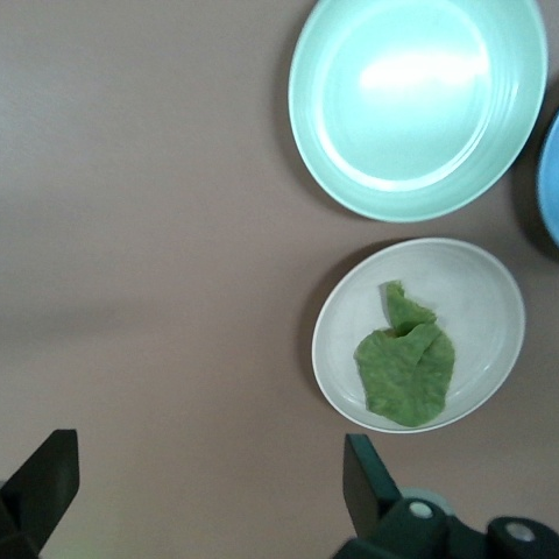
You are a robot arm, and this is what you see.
Q1. Which way in the image, up or down, should the robot move the mint-green plate at (416, 96) to put it at the wrinkled green lettuce at (405, 361)?
A: down
B: up
A1. A

Q2. From the camera's perspective, does the hand sit right or left of the wrinkled green lettuce at (405, 361)?
A: right
B: left
A2. B

Q3. Is the claw left of the mint-green plate at (416, 96)?
A: Yes
B: No
A3. A

